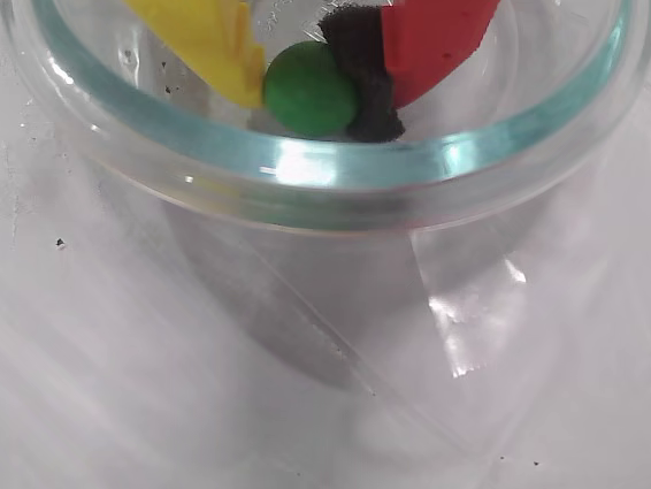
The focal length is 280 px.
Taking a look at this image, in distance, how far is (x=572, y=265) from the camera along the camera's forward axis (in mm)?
119

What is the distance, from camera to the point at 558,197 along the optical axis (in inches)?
4.73

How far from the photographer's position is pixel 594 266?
11.9 cm

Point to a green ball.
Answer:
(309, 89)

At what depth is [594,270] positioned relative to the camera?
119 mm
